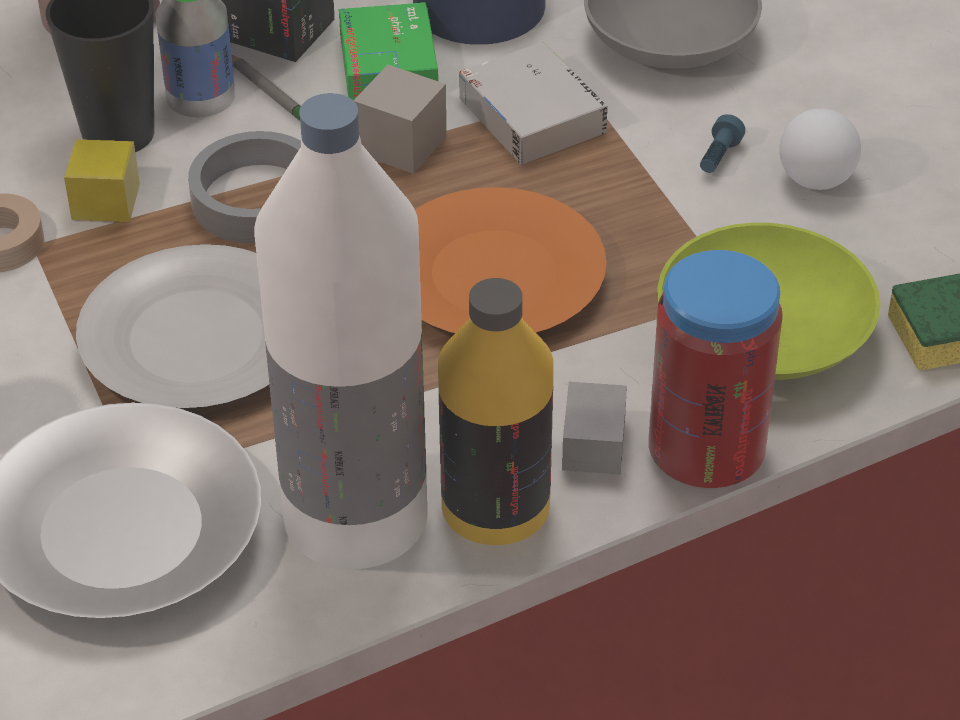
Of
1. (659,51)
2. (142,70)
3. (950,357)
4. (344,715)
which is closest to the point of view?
(950,357)

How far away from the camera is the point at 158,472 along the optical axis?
4.527 feet

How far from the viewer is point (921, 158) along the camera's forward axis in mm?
1599

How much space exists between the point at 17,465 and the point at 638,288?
428 mm

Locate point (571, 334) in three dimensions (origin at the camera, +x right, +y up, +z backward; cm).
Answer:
(6.0, 1.7, -147.1)

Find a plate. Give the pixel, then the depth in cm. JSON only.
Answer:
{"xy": [178, 327], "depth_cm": 147.2}

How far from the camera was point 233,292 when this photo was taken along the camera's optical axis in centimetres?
149.4

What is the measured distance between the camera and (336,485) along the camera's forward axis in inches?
50.30

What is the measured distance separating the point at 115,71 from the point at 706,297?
0.487 m

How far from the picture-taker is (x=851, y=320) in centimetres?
145.9

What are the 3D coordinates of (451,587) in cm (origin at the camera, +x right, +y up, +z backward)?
(-1.7, -13.4, -131.9)

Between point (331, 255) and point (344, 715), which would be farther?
point (344, 715)

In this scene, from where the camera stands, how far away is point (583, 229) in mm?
1524

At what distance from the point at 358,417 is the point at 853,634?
45.81 inches

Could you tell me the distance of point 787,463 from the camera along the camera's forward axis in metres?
1.389

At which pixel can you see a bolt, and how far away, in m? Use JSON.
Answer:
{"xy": [724, 138], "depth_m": 1.589}

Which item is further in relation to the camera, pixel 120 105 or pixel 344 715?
pixel 344 715

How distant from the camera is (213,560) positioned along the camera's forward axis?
1.314 m

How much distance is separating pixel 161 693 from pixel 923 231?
62.6cm
